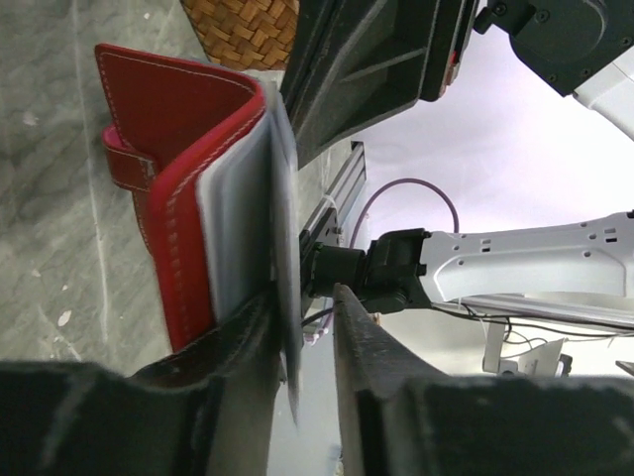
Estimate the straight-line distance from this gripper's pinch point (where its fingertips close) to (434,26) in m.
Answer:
0.116

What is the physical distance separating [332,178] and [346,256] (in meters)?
0.145

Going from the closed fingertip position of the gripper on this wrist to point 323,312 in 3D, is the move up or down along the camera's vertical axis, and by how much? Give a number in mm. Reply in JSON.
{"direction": "down", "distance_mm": 80}

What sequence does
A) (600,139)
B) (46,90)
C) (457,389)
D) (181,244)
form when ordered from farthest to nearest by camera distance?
1. (600,139)
2. (46,90)
3. (181,244)
4. (457,389)

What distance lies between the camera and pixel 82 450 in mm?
31

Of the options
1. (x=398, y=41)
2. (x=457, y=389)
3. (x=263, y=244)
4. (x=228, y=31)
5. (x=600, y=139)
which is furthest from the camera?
(x=600, y=139)

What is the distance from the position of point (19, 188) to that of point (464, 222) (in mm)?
681

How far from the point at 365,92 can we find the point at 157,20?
15.5cm

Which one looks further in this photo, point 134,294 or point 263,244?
point 134,294

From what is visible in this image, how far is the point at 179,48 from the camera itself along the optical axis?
275 millimetres

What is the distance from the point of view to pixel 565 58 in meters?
0.231

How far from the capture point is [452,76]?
0.189m

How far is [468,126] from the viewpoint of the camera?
650 mm

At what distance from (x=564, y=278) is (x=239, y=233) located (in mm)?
372

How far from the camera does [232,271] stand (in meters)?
0.105

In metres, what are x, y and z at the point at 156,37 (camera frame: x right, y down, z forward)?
(-0.095, -0.119, 0.254)

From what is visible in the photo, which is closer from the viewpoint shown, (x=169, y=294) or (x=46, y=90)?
(x=169, y=294)

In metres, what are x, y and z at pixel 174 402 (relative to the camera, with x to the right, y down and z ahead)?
(-0.014, 0.017, 0.043)

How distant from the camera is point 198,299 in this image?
95mm

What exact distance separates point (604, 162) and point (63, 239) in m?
0.679

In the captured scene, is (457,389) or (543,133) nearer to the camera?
(457,389)

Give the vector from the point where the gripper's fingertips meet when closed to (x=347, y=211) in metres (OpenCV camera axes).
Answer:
(0.051, -0.060, 0.532)

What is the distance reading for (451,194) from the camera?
72.5 cm

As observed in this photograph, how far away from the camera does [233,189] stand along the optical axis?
0.100 m

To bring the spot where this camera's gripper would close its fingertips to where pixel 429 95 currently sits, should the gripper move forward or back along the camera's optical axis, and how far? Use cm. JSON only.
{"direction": "forward", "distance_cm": 4.2}

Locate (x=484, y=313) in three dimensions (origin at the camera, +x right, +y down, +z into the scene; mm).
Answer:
(327, 148, 823)

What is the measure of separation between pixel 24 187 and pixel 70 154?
0.094 feet
